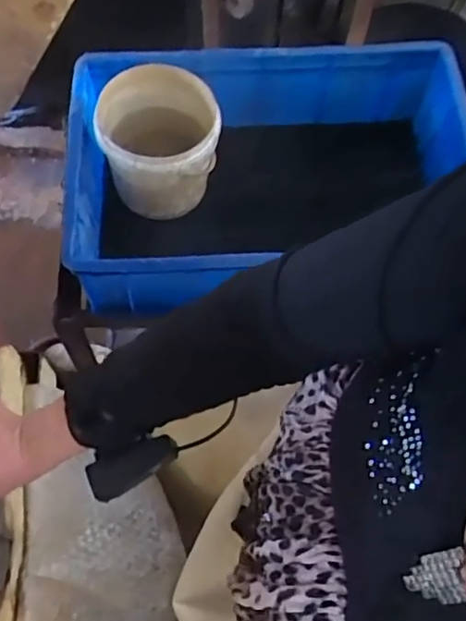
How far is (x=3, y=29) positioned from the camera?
128.6 centimetres

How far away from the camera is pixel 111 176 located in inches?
32.60

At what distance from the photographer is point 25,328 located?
164.4 centimetres

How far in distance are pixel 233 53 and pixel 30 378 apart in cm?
51.5

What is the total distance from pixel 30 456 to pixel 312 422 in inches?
10.20

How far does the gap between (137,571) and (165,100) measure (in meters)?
0.616

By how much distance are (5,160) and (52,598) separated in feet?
4.610

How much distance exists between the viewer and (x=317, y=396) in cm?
35.4

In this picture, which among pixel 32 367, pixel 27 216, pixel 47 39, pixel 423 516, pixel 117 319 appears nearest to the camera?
pixel 423 516

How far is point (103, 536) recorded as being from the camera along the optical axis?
635 millimetres

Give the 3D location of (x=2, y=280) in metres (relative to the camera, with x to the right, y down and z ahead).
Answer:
(-0.619, -0.081, 1.592)

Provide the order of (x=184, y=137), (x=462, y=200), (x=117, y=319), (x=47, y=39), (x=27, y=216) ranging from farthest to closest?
(x=27, y=216), (x=47, y=39), (x=184, y=137), (x=117, y=319), (x=462, y=200)

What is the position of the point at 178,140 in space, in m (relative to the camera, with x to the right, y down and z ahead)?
(-0.083, -0.260, 0.925)

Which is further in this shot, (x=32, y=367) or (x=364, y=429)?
(x=32, y=367)

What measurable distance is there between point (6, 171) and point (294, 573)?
5.160 ft

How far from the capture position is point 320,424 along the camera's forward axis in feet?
1.109

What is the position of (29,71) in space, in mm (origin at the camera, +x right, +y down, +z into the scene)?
(-474, -556, 1391)

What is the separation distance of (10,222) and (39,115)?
0.296 meters

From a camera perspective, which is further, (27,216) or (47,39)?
(27,216)

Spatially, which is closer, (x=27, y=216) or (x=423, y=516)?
(x=423, y=516)

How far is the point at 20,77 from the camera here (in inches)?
55.61

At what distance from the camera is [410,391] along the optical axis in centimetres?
31.4

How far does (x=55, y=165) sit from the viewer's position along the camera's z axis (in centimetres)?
162.2
